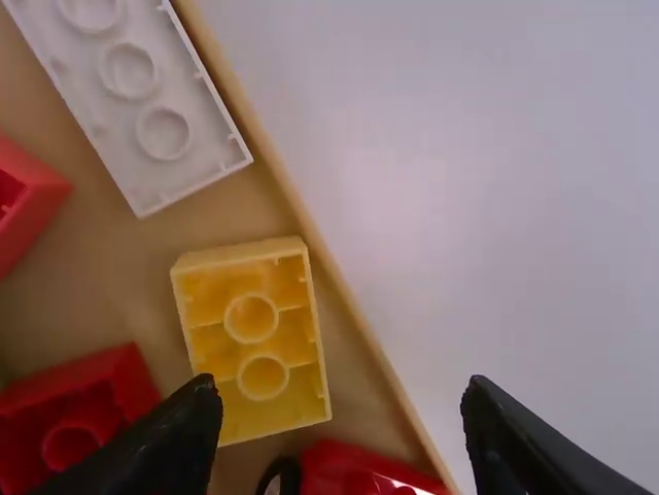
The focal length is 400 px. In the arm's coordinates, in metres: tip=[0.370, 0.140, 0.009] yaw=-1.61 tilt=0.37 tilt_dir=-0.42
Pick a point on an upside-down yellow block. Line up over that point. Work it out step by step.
Upside-down yellow block: pixel (254, 335)
Spot straight below the gripper: (331, 370)
Offset right in the image ≈ -0.020 m
Offset up in the image ≈ 0.012 m
Image right, in the arm's axes = (cos(yaw), sin(yaw)) = (cos(-1.61), sin(-1.61)) = (-0.039, -0.999)
Image up, in the arm's axes = (-sin(yaw), cos(yaw)) = (0.999, -0.039)
Move = offset right * image right + offset up * image up = -0.020 * (-0.039, -0.999) + 0.012 * (0.999, -0.039) = (0.013, 0.020) m
Target = tip + move = (0.370, 0.140) + (0.013, 0.020) = (0.383, 0.160) m
Distance to move = sqrt(0.013^2 + 0.020^2) = 0.024 m
Already lined up (within 0.02 m)? 0.024 >= 0.02, so no
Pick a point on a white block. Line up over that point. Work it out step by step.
White block: pixel (133, 104)
Spot straight below the gripper: (331, 370)
Offset right in the image ≈ -0.048 m
Offset up in the image ≈ 0.070 m
Image right, in the arm's axes = (cos(yaw), sin(yaw)) = (cos(-1.61), sin(-1.61)) = (-0.039, -0.999)
Image up, in the arm's axes = (-sin(yaw), cos(yaw)) = (0.999, -0.039)
Move = offset right * image right + offset up * image up = -0.048 * (-0.039, -0.999) + 0.070 * (0.999, -0.039) = (0.072, 0.045) m
Target = tip + move = (0.370, 0.140) + (0.072, 0.045) = (0.442, 0.185) m
Distance to move = sqrt(0.072^2 + 0.045^2) = 0.085 m
Already lined up (within 0.02 m)? 0.085 >= 0.02, so no
